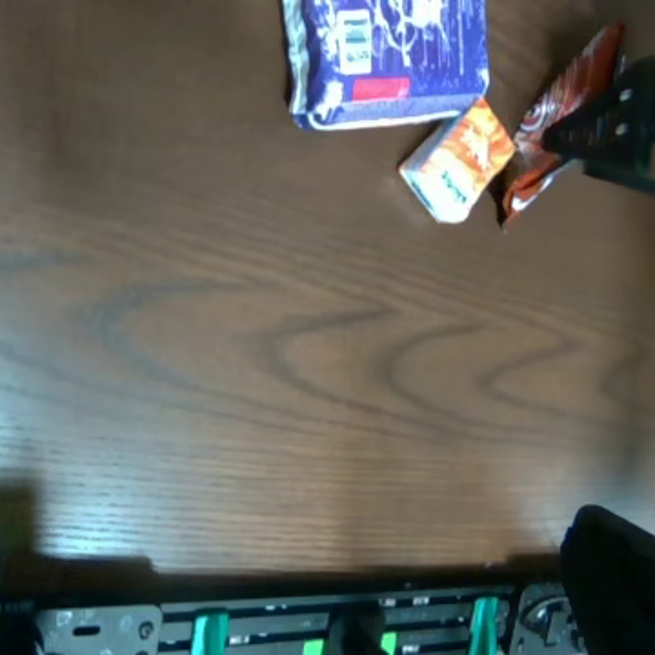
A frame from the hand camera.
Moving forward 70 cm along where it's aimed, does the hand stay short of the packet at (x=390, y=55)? No.
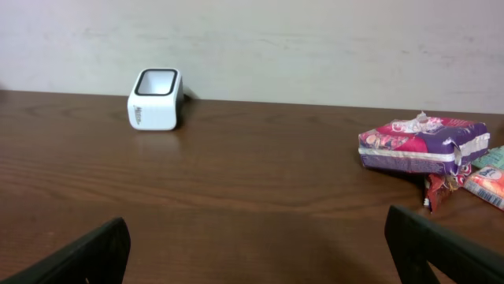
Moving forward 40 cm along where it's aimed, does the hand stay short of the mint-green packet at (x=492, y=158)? No.
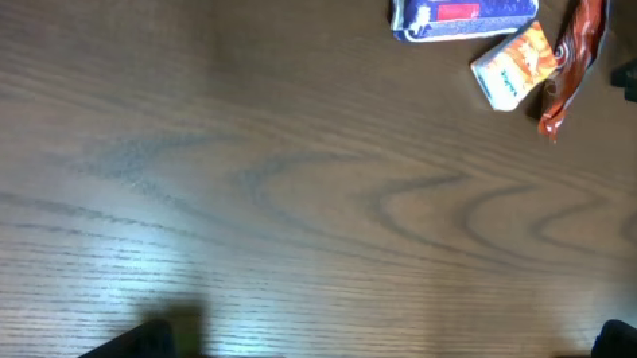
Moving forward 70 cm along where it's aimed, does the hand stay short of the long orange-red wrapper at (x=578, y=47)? No.
